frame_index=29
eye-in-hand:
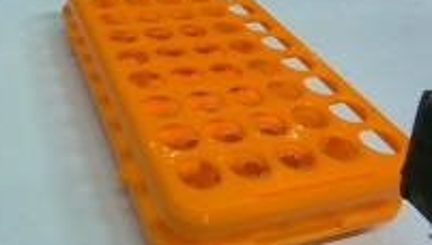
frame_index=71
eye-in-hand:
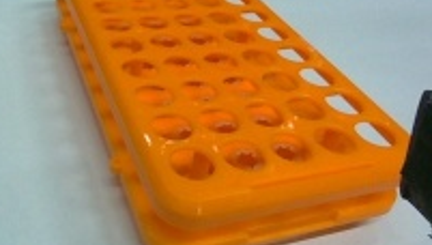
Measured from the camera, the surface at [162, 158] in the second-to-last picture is 8 in away.
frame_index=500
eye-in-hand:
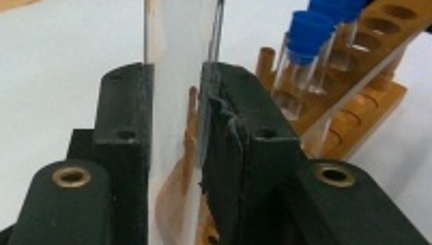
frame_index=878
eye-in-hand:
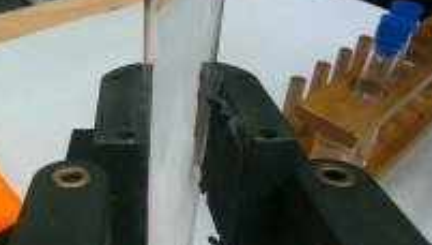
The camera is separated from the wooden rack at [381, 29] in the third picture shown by 12 in.
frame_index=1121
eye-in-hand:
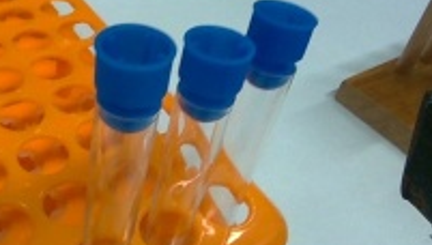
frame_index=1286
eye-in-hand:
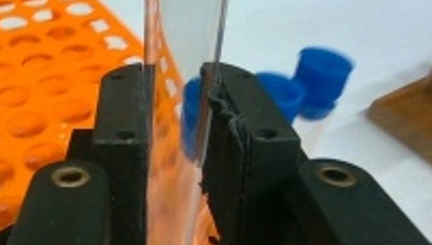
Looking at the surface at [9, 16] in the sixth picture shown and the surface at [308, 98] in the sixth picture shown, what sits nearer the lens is the surface at [308, 98] in the sixth picture shown.
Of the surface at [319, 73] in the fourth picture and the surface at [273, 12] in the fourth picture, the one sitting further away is the surface at [273, 12] in the fourth picture.
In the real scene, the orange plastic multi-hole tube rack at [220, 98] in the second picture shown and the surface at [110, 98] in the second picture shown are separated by 2 in, point to point.
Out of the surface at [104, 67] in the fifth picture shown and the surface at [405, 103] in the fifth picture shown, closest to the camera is the surface at [104, 67] in the fifth picture shown.
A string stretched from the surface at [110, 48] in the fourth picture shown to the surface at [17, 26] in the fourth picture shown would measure 5 in.
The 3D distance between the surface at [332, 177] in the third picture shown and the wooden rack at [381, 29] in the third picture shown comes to 10 in.
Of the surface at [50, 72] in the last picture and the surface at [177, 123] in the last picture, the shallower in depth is the surface at [177, 123] in the last picture.
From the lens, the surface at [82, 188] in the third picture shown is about 3 in away.
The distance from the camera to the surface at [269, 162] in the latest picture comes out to 3 in.
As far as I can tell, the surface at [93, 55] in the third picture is 15 in from the camera.
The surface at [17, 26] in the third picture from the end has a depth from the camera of 19 in.
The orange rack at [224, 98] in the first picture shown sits 9 in from the camera.
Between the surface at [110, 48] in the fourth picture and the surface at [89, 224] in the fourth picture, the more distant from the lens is the surface at [110, 48] in the fourth picture.
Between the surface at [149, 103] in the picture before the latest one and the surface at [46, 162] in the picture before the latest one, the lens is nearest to the surface at [149, 103] in the picture before the latest one.
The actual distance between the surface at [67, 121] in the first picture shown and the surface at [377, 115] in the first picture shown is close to 7 in.
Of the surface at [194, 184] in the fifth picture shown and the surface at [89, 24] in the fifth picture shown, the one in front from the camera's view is the surface at [194, 184] in the fifth picture shown.
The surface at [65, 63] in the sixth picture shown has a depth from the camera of 9 in.
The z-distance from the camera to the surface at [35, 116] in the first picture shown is 11 in.
